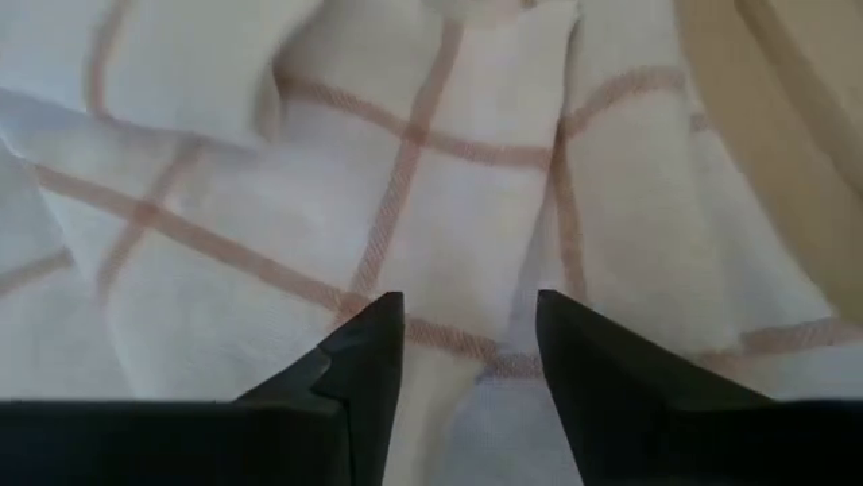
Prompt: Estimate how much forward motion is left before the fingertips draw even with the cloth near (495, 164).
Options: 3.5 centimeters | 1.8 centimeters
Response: 3.5 centimeters

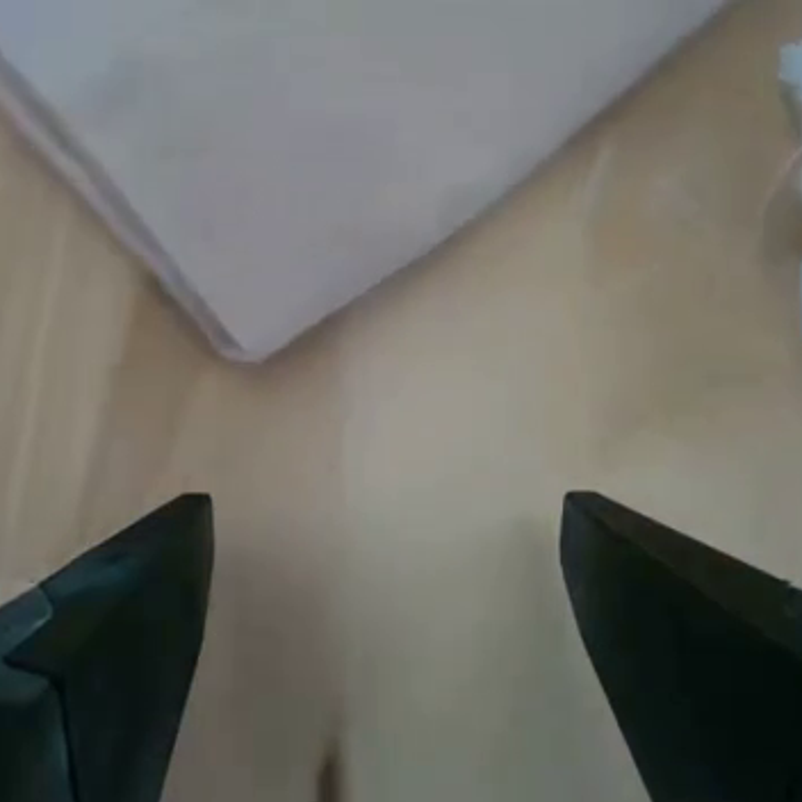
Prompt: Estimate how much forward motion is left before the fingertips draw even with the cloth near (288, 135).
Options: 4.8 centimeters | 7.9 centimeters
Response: 4.8 centimeters

